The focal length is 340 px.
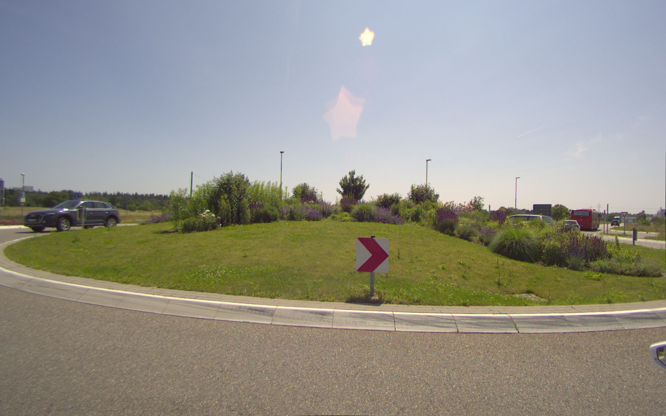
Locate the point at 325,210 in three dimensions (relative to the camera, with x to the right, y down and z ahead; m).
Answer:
(-0.43, 0.01, 14.37)

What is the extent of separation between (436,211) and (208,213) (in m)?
7.98

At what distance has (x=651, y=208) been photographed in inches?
1548

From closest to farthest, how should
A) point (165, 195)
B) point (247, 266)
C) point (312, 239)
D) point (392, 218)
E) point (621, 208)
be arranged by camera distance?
point (247, 266), point (312, 239), point (165, 195), point (392, 218), point (621, 208)

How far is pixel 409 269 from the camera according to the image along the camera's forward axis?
6.81 m

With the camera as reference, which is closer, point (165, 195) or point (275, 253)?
point (275, 253)

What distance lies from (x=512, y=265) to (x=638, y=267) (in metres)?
2.57

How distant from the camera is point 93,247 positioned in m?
8.71

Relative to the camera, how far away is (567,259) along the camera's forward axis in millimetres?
7952

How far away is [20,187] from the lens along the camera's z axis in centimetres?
3561

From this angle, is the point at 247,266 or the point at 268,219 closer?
the point at 247,266

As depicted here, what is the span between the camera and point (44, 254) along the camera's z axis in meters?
7.71

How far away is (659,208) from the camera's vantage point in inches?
1519

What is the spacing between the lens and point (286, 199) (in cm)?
1648

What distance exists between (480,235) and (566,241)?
2338mm

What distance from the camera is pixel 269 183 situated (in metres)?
15.6

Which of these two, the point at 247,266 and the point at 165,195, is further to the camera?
the point at 165,195

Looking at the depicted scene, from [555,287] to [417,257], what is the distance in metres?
2.75

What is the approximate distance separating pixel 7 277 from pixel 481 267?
30.4 ft

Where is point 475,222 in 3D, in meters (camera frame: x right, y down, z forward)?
(4.97, 0.41, 12.17)

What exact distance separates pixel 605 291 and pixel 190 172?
151 feet

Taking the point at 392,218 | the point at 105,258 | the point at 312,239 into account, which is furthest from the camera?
the point at 392,218

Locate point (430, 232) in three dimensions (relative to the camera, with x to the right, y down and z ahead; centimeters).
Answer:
(303, 66, 1089)
